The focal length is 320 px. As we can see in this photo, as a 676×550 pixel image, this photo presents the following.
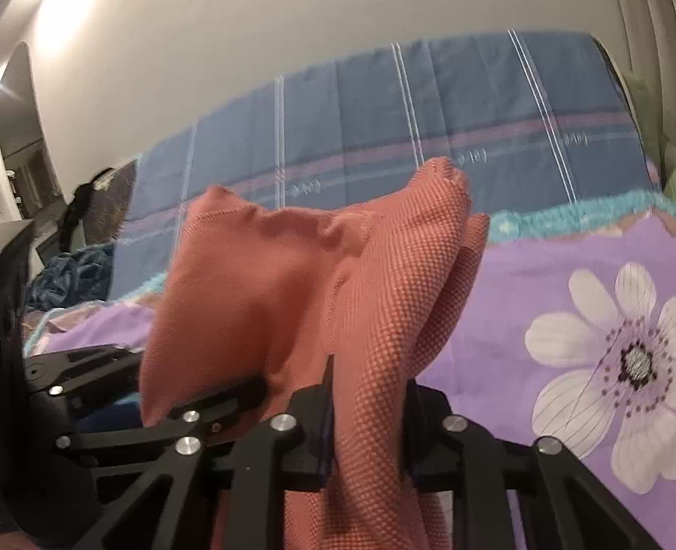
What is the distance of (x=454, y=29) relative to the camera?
2.059 ft

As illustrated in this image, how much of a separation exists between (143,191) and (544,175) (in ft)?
3.584

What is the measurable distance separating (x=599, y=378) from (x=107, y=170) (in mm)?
1645

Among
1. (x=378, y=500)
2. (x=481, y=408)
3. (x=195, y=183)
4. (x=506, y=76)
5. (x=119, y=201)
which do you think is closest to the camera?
(x=378, y=500)

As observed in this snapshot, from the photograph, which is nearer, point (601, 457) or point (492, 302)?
point (601, 457)

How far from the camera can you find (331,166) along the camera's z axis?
2.142 feet

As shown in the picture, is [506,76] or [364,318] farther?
[506,76]

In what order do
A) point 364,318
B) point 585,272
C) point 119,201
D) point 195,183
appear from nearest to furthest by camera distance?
point 364,318, point 585,272, point 195,183, point 119,201

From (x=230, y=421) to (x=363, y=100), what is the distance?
0.702m

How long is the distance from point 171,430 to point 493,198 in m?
0.625

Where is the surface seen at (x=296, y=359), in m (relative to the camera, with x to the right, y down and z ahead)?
(-0.021, 0.040, 0.148)

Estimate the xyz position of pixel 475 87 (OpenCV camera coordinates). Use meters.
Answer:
(0.297, -0.427, 0.569)

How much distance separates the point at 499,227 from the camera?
50.5 cm

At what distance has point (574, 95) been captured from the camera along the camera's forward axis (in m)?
0.479

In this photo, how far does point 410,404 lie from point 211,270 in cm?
12.0

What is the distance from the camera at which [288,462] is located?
0.067 m

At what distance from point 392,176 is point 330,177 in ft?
0.430

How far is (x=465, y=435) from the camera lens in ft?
0.220

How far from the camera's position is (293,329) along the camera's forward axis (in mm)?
158

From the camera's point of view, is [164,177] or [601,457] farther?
[164,177]

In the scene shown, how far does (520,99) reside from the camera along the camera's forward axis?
0.533 metres

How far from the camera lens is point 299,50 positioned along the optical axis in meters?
0.746

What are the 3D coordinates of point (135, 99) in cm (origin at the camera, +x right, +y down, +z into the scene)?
(-81.6, -68.8, 90.8)
